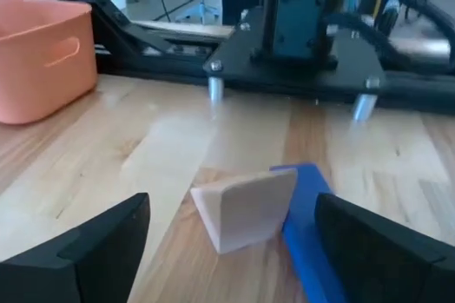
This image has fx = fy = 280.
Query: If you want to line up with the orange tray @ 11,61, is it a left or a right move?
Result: left
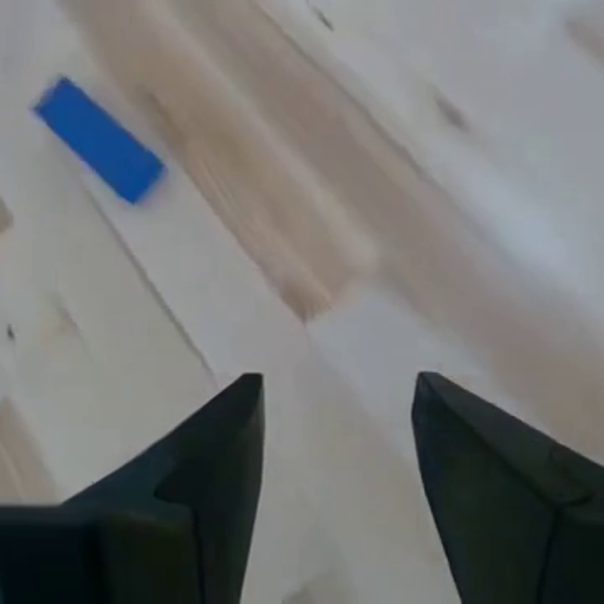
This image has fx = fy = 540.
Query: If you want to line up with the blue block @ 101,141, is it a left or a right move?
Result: left
